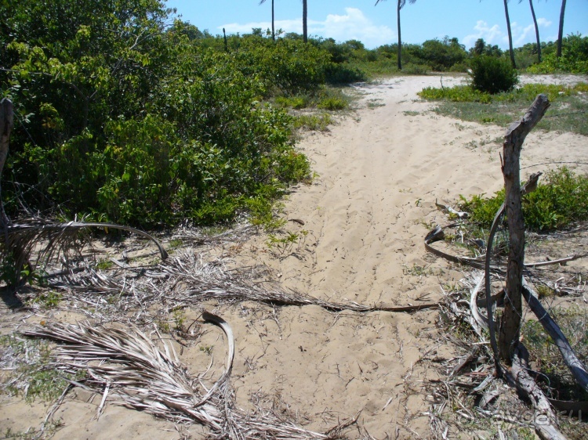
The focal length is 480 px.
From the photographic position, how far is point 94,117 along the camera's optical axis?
19.6ft

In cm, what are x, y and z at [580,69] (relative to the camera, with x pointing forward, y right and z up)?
(1753, 1056, 556)

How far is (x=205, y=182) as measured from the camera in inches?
223

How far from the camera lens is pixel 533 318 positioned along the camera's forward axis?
3.67 m

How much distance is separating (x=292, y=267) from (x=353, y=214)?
1515 mm

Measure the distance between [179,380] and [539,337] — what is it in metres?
2.44

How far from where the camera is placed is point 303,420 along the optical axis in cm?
285

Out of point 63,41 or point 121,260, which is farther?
point 63,41

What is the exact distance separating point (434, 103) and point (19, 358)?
11051mm

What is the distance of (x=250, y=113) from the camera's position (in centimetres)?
705

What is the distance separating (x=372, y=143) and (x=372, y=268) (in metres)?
4.55

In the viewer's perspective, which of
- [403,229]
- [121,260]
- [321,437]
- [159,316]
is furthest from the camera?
[403,229]

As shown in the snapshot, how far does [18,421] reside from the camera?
2.57 meters

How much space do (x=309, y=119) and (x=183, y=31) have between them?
10.1ft

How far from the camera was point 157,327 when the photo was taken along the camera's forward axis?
349cm

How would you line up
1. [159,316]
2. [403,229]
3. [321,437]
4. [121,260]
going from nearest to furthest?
[321,437] → [159,316] → [121,260] → [403,229]

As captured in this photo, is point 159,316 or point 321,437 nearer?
point 321,437

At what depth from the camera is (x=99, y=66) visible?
564cm

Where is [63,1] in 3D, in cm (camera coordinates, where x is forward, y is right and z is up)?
(598, -289, 274)

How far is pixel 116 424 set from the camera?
104 inches

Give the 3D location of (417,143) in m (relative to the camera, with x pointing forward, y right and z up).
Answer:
(8.49, 2.20, 1.36)

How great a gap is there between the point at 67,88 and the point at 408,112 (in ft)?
24.8

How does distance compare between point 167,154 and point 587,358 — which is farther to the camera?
point 167,154
